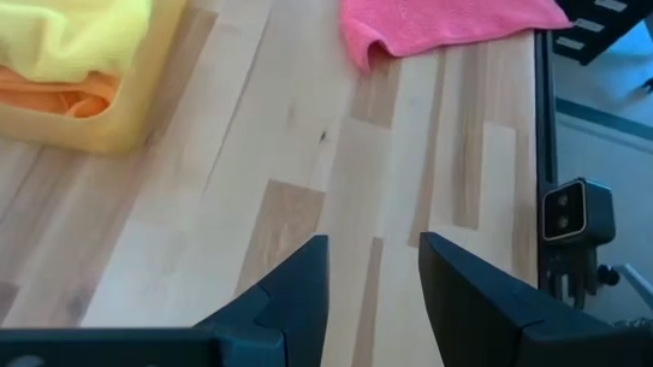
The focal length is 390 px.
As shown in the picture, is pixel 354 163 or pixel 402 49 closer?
pixel 354 163

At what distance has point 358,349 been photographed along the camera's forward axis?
270 mm

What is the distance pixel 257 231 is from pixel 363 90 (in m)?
0.16

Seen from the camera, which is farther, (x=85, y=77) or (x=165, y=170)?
(x=165, y=170)

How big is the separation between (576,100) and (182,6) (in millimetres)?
1578

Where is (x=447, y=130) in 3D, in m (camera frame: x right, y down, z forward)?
(0.110, -0.048, 0.350)

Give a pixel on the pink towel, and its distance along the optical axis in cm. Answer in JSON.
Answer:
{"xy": [441, 6], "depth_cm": 40.2}

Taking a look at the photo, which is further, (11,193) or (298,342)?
(11,193)

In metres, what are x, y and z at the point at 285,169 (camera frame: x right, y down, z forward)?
(-0.032, -0.011, 0.312)

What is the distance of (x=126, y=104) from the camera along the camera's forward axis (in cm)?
25.6

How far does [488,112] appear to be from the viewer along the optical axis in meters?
0.37

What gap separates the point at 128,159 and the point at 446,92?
281 millimetres

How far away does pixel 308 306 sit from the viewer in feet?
0.23

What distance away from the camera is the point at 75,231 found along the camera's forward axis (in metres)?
0.27

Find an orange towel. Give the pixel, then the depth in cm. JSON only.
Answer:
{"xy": [31, 89], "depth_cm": 23.7}

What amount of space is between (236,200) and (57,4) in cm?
17.3

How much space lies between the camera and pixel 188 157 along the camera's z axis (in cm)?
30.3

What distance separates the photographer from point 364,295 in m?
0.28

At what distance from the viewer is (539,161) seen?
35.4 centimetres
